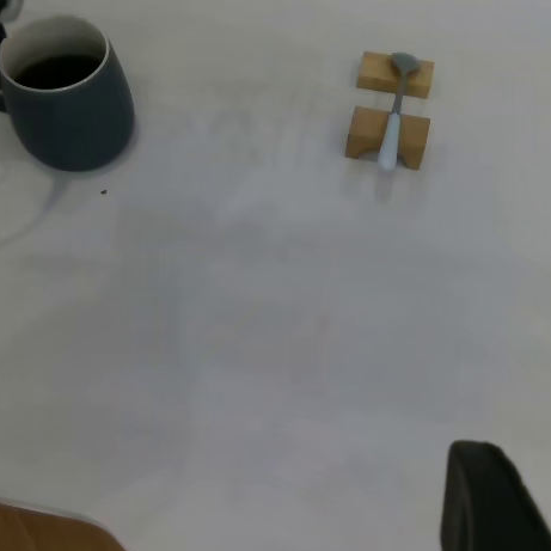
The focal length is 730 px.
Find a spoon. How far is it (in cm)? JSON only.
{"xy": [408, 65], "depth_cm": 61.9}
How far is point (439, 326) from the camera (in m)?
0.512
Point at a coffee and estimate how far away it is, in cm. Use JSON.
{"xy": [56, 72], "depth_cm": 56.9}
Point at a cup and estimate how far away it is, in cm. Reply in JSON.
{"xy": [75, 126], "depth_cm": 53.6}
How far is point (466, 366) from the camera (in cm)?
49.7
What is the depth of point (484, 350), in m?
0.503
